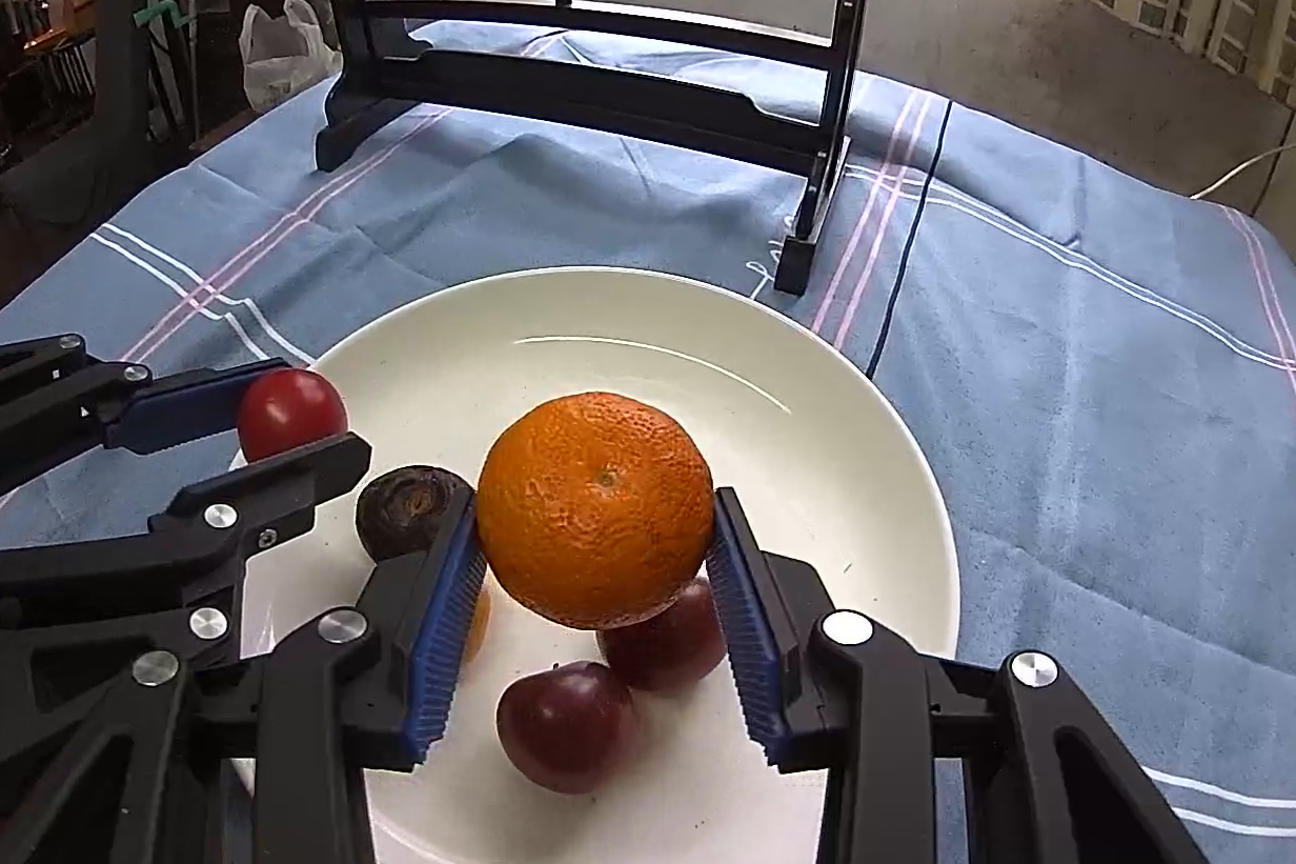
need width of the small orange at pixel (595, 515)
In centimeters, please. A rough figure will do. about 4 centimeters
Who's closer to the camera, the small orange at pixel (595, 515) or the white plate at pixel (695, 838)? the small orange
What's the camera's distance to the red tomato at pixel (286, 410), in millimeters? about 149 millimeters
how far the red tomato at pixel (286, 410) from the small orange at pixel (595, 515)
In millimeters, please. about 92 millimeters
